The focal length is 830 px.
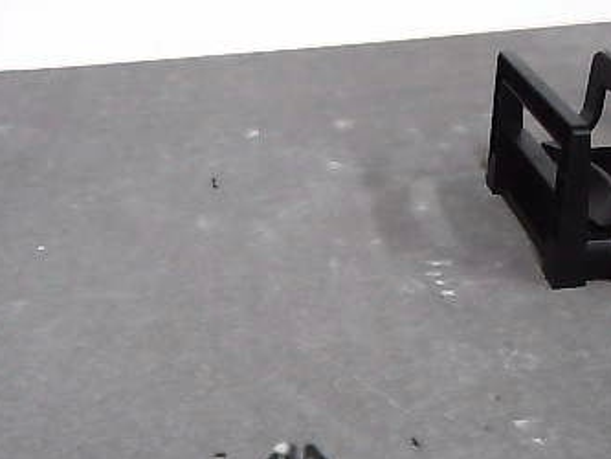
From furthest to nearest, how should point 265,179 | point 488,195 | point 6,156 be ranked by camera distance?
1. point 6,156
2. point 265,179
3. point 488,195

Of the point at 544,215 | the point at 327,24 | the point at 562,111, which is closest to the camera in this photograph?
the point at 562,111

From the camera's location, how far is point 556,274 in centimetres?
39.6

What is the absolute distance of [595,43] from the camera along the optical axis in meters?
0.741

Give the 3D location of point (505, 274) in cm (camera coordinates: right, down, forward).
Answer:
(9.8, 2.2, 40.8)

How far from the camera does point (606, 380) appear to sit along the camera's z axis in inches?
13.08

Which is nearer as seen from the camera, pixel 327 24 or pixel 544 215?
pixel 544 215

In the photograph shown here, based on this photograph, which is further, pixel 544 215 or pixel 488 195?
pixel 488 195

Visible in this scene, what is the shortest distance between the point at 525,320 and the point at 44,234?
0.862ft

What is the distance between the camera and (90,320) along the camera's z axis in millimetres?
386

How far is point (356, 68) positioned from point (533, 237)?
0.313 m

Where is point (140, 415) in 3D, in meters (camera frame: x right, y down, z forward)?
(-0.065, 0.074, 0.323)

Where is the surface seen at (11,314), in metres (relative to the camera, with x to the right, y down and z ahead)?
(-0.139, 0.040, 0.392)

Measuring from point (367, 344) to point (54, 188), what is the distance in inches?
9.97

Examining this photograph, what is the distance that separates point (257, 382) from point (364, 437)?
2.13 inches

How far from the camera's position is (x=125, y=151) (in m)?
0.567

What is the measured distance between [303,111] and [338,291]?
0.824 ft

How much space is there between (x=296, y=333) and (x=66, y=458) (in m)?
0.114

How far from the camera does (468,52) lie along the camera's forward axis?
73.1cm

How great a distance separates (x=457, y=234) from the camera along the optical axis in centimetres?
44.6

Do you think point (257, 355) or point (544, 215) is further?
point (544, 215)

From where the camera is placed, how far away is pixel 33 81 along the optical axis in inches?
28.00

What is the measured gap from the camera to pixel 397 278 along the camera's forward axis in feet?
1.344
